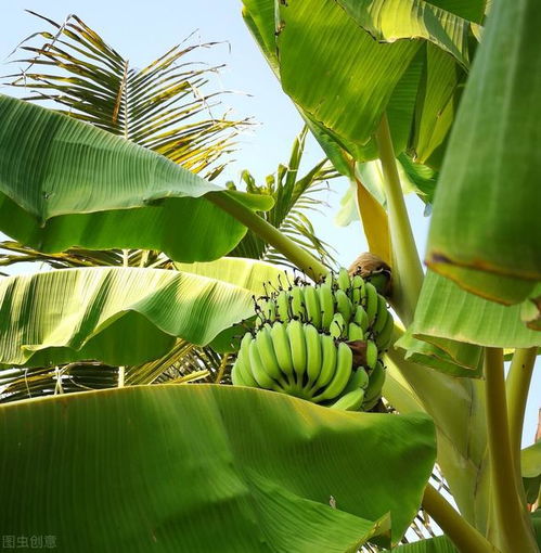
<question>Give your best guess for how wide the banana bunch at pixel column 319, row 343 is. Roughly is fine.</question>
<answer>0.3 m</answer>
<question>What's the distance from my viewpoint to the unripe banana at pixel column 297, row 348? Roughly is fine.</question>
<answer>2.3 m</answer>
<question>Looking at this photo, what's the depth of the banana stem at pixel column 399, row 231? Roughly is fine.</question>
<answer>2.8 m</answer>
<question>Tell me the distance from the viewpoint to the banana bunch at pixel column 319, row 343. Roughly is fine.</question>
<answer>2.3 m</answer>
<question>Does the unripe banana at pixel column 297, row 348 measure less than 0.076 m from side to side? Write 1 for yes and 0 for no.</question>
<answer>1</answer>
